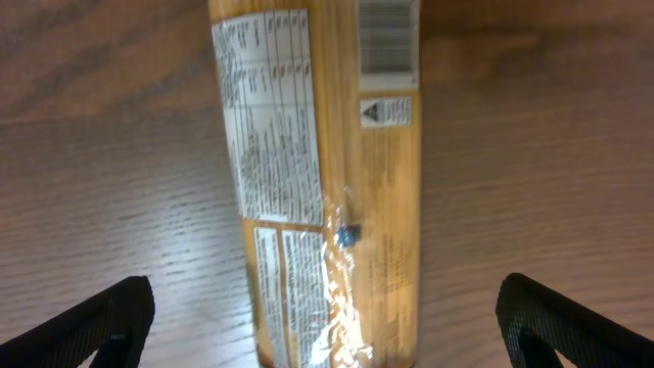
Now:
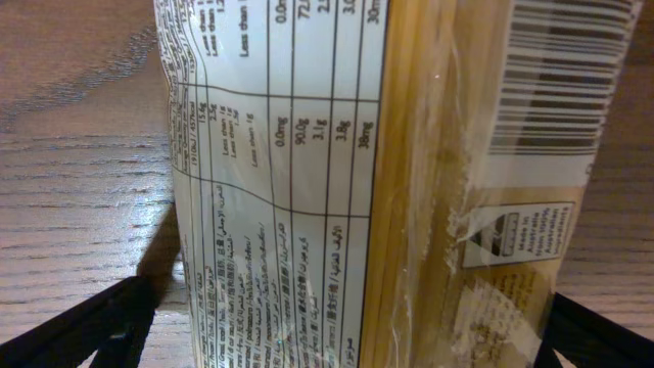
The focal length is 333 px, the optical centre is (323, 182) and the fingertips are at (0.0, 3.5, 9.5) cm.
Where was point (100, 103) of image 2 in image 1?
[178, 90]
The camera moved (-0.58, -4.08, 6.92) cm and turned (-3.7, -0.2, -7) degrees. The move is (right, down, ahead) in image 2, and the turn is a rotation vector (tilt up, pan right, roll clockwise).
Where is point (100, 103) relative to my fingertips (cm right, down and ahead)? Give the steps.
Same point in image 1: (178, 90)
Lens distortion: small
Without the rotation = (178, 90) rotated by (3.7, 0.2, 7) degrees = (190, 49)
Shift in x = 190 − 100 = 90 px
Pixels from centre = 190 − 323 = -133 px
Depth = (focal length × move right − pixels from centre × move ahead) ÷ shift = (333 × (-0.58) − (-133) × 6.92) ÷ 90 = (-193.14 − (-920.36)) ÷ 90 = 727.22 ÷ 90 = 8.1 cm
Right of the camera = (x − centre x) × depth ÷ focal length = (100 − 323) × 8.1 ÷ 333 = -5.4 cm
Down from the camera = (y − centre y) × depth ÷ focal length = (103 − 182) × 8.1 ÷ 333 = -1.9 cm
From the fingertips = (right, down, depth) − fingertips = (-5.4, -1.9, 8.1) − (0.0, 3.5, 9.5) = (-5.4, -5.4, -1.4) cm
Would the fingertips close on that exact spot? no
